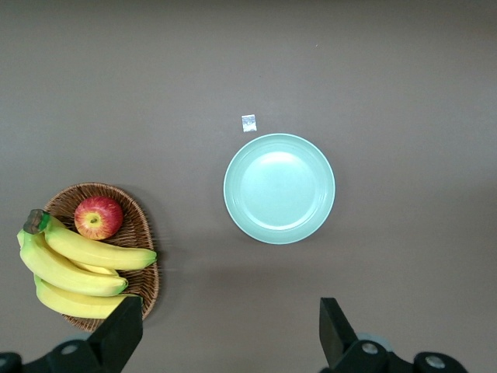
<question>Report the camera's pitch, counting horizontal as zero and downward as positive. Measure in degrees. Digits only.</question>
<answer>87</answer>
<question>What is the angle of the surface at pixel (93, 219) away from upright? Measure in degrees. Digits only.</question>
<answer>75</answer>
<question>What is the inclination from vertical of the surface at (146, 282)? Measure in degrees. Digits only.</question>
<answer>60</answer>
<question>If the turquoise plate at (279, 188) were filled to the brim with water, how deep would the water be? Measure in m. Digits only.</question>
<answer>0.016</answer>
